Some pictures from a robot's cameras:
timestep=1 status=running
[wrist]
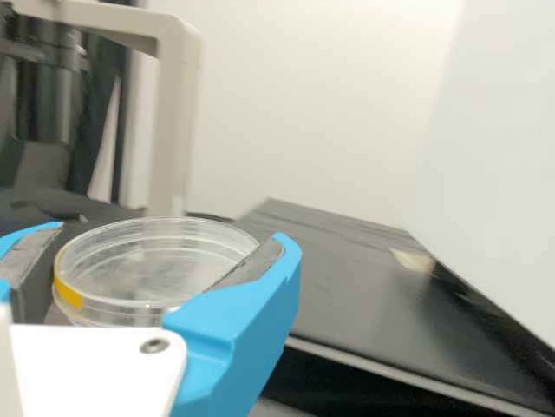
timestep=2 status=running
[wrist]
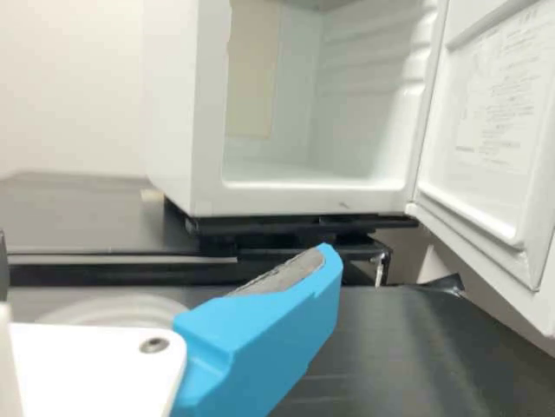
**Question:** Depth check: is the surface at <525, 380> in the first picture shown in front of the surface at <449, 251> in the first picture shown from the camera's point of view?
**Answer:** yes

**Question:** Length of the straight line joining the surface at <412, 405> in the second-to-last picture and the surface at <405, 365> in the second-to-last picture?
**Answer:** About 0.028 m apart.

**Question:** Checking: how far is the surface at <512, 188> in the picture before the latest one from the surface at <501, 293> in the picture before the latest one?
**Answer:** That's roughly 0.097 m.

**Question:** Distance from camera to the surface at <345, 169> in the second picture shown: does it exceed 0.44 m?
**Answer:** yes

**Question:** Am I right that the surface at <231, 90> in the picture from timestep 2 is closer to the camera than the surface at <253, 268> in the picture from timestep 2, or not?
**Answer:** no

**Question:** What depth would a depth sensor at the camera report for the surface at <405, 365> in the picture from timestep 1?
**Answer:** Roughly 0.313 m from the viewpoint.

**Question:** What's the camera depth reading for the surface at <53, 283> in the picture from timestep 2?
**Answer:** Depth: 0.385 m.

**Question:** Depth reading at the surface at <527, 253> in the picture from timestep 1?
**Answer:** It's about 0.331 m away.

